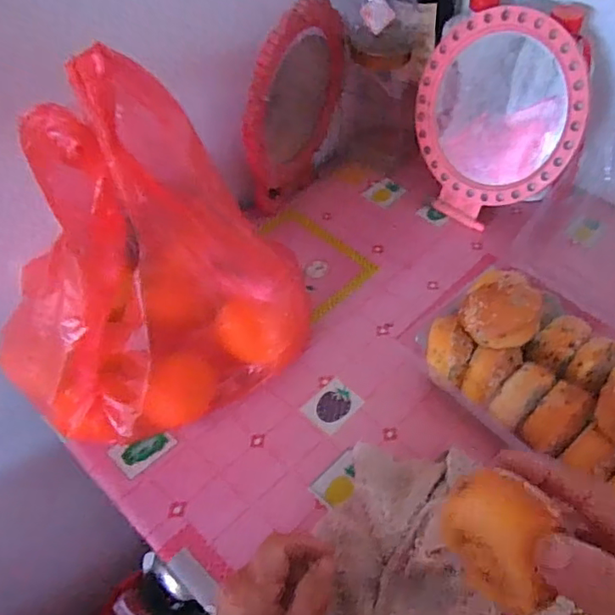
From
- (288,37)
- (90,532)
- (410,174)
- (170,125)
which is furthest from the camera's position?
(90,532)

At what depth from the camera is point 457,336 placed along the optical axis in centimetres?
43.5

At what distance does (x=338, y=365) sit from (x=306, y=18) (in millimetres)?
314

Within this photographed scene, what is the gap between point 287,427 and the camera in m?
0.456

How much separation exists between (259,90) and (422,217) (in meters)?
0.215

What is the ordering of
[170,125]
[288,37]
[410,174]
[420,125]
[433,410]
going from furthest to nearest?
1. [410,174]
2. [420,125]
3. [288,37]
4. [433,410]
5. [170,125]

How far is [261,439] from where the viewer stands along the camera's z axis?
45.2 centimetres

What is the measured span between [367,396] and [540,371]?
145mm

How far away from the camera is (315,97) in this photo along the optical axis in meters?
0.613

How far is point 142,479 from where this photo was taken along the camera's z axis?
440 millimetres

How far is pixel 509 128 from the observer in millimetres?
550

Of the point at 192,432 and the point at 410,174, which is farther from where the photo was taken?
the point at 410,174

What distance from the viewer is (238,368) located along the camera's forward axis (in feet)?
1.478

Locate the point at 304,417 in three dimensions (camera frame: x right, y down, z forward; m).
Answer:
(-0.001, 0.093, 0.462)

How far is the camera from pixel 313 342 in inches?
20.15

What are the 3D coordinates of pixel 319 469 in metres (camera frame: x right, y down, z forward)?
(0.011, 0.129, 0.430)

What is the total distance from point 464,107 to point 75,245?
0.407 meters

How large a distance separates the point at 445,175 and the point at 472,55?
0.116 metres

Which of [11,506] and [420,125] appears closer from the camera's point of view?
[420,125]

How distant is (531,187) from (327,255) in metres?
0.216

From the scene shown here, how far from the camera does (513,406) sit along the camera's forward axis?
0.402 m

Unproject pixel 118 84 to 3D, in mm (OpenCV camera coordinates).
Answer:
(-101, -120, 333)
